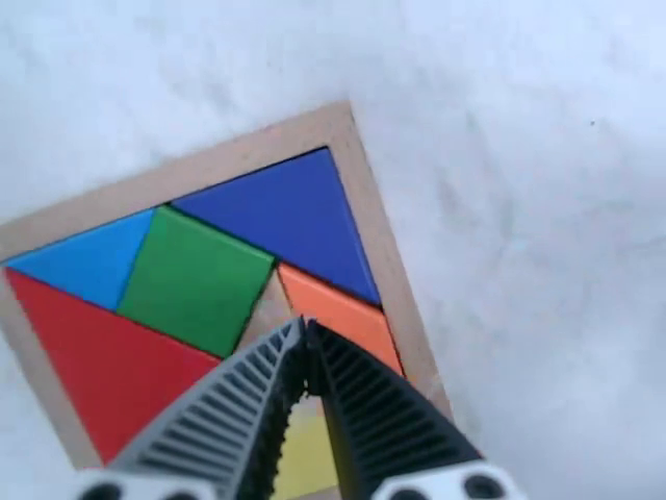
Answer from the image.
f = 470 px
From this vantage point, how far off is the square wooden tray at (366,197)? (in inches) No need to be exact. Approx. 5 inches
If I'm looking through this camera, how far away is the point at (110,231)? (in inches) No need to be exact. Approx. 5 inches
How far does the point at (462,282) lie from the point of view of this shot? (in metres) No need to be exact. Approx. 0.14 metres
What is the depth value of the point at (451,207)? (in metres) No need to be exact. Approx. 0.14 metres
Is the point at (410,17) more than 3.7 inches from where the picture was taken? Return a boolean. True
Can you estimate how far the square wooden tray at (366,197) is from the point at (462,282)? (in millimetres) Approx. 40 millimetres
